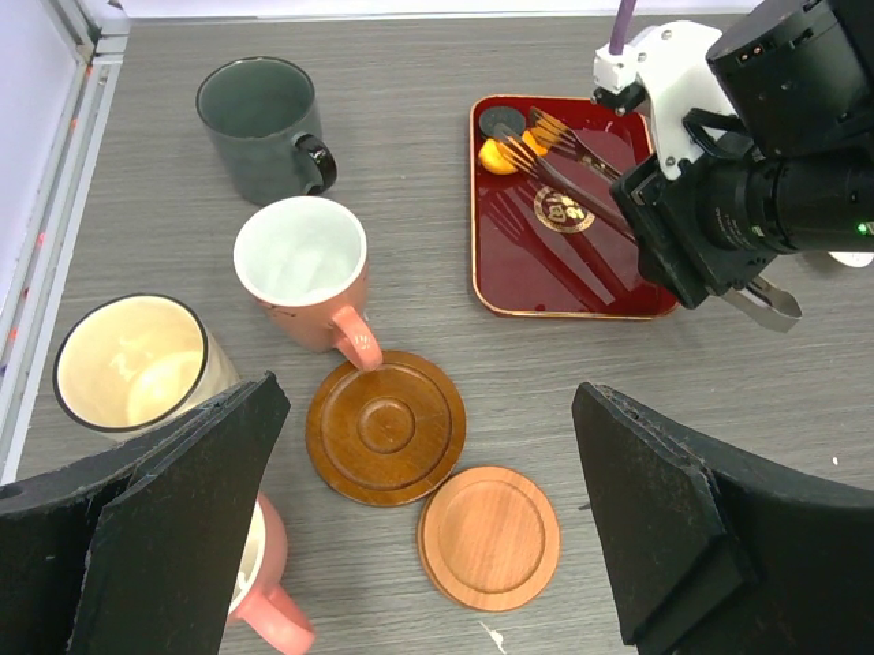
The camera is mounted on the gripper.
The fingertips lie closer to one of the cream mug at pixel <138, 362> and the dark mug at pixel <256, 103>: the cream mug.
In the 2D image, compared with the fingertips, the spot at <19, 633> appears lower.
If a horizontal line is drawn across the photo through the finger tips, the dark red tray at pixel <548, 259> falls above it.
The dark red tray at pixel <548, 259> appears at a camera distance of 45.2 cm.
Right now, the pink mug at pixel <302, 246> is 25.5 cm from the gripper tips.
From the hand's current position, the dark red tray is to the right.
